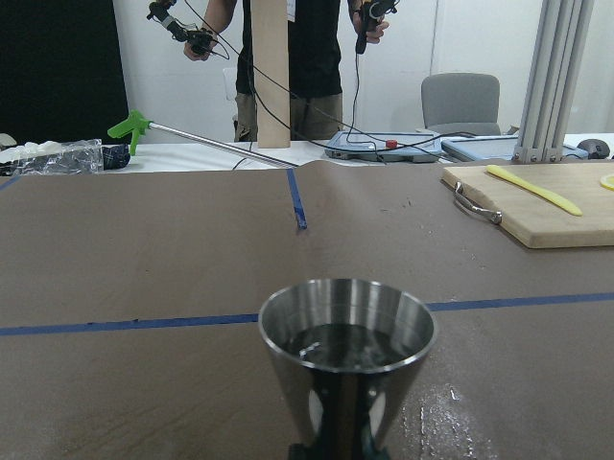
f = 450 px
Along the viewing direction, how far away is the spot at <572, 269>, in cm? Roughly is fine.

39

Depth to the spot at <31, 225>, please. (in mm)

491

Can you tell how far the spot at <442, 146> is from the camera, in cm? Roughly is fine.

122

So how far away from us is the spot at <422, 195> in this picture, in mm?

578

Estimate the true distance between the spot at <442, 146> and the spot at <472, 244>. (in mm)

841

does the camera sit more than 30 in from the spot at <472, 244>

no

